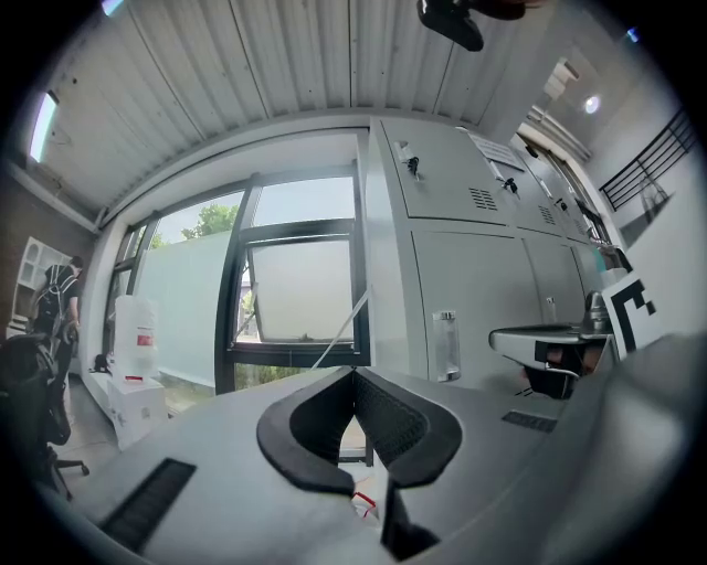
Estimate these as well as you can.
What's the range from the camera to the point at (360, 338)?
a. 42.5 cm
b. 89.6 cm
b. 89.6 cm
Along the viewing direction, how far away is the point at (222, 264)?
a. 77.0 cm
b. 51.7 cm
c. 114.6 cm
c. 114.6 cm
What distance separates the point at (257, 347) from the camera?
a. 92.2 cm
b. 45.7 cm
a. 92.2 cm
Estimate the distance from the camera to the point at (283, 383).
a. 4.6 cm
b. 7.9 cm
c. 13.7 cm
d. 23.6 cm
b. 7.9 cm
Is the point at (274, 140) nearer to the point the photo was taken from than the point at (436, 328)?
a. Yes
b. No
b. No
